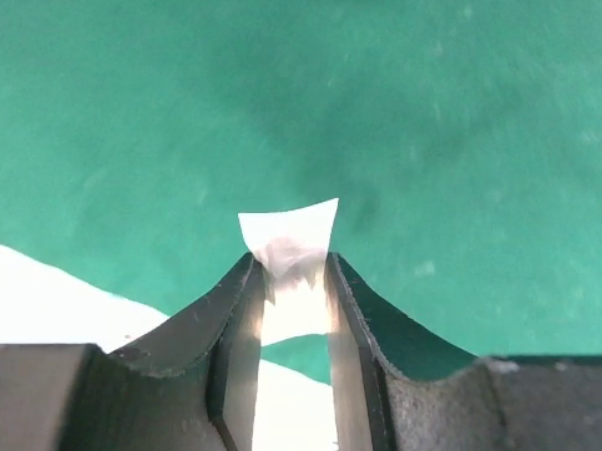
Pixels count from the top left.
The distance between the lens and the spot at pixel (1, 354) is 3.4 centimetres.
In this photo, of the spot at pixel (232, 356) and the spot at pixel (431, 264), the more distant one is the spot at pixel (431, 264).
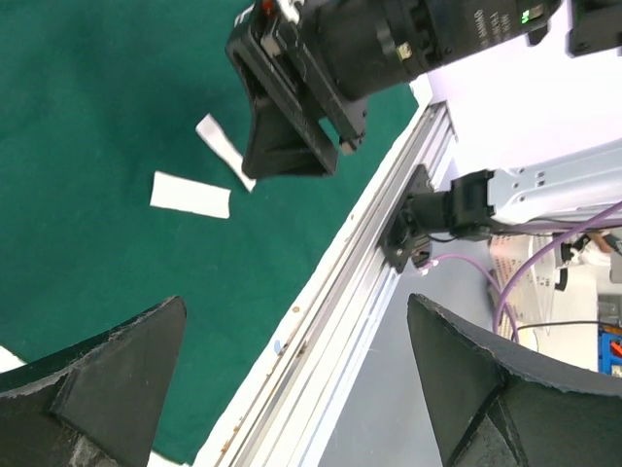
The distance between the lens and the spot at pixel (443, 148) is 73.4 centimetres.
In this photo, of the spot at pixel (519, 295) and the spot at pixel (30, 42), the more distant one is the spot at pixel (519, 295).
